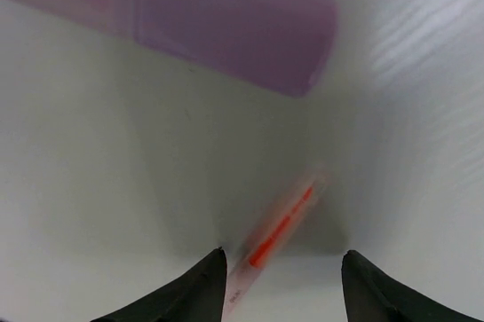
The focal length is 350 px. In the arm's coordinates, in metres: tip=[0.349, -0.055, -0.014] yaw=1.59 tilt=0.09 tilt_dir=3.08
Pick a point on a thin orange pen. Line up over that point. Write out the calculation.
Thin orange pen: at (284, 219)
Spot straight below the gripper: (284, 249)
Offset right in the image ≈ 0.000 m
Offset up in the image ≈ 0.020 m
Image right, in the arm's axes = (cos(yaw), sin(yaw)) = (cos(1.59), sin(1.59)) = (-0.019, 1.000)
Image up, in the arm's axes = (-sin(yaw), cos(yaw)) = (-1.000, -0.019)
Move = offset right × image right + offset up × image up = 0.000 × (-0.019, 1.000) + 0.020 × (-1.000, -0.019) = (-0.020, 0.000) m
New position = tip + move = (0.349, -0.055) + (-0.020, 0.000) = (0.329, -0.055) m
Length of the move = √((-0.020)² + 0.000²) = 0.02000 m
Lined up to begin with (within 0.02 m)? 0.02000 ≥ 0.02, so no
